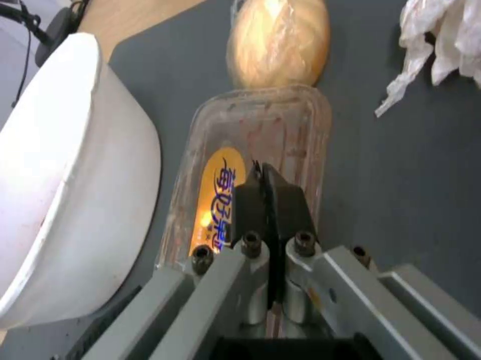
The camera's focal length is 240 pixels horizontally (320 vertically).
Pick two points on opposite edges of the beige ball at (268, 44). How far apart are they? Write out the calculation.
Actual size: about 7.8 cm
Edges: (228, 44), (328, 44)
Size in the image = 328 - 228 = 100 px
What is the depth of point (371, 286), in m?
0.07
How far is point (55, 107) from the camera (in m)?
0.31
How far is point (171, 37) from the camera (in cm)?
34.4
